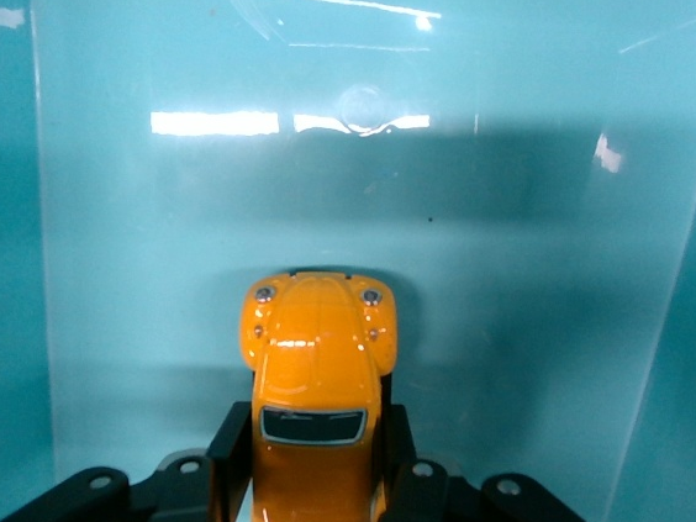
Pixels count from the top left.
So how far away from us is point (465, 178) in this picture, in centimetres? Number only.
15.8
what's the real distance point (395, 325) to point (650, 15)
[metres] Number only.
0.122
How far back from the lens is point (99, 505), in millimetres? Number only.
103
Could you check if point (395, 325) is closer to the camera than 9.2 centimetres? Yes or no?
no
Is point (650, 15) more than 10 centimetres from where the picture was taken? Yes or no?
yes
